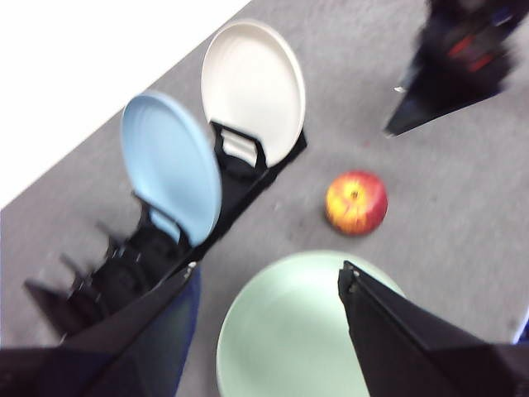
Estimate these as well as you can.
the apple at (355,203) breadth:
3 inches
the green plate at (289,332) observed depth:
16 inches
